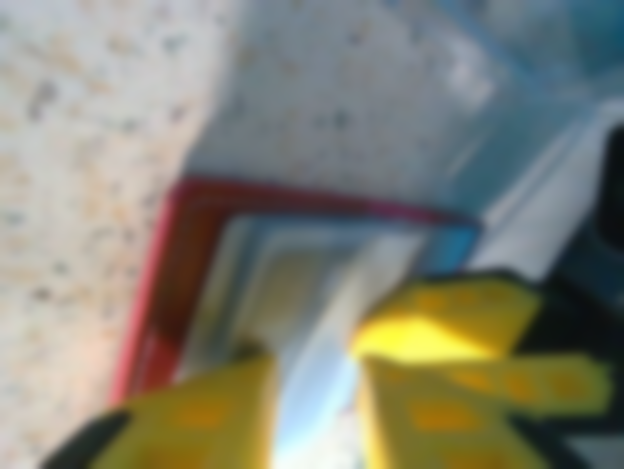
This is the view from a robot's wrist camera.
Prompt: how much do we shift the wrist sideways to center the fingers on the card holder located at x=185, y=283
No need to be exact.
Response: 25 mm to the left

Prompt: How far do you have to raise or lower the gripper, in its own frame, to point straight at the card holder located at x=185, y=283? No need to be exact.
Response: 32 mm up

